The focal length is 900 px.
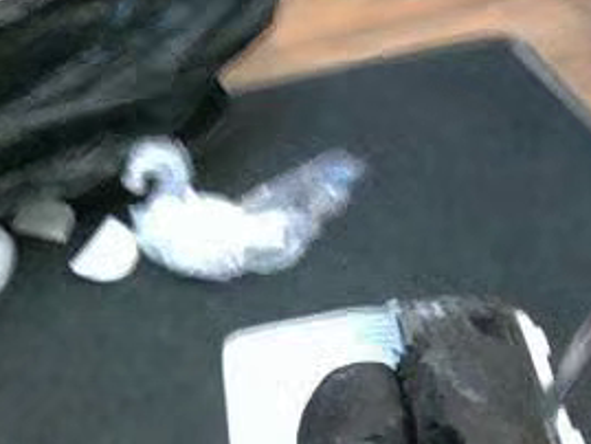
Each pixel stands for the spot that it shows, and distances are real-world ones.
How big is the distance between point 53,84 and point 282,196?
208 millimetres

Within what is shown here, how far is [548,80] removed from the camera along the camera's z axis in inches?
39.02

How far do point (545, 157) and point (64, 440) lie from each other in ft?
1.771

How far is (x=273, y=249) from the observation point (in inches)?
29.10

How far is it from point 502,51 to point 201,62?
418 millimetres

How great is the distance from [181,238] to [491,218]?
29.6cm

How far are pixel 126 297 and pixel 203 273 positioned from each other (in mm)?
64

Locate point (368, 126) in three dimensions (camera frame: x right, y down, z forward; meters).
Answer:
(0.074, -0.094, 0.899)

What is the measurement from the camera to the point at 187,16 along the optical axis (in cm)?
73.2

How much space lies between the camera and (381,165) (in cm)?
86.1

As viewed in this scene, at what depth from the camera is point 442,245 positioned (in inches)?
31.51

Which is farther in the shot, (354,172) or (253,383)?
(354,172)

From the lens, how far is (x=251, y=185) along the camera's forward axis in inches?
32.45

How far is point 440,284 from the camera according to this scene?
770 millimetres

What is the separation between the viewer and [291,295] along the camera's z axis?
0.745 meters

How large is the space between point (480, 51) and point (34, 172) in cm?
53.5

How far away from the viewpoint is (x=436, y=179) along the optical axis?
2.814ft

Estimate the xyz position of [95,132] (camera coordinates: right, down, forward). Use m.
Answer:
(-0.155, -0.069, 0.720)

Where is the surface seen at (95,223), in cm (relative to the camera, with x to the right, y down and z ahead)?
(-16.6, 0.2, 76.9)
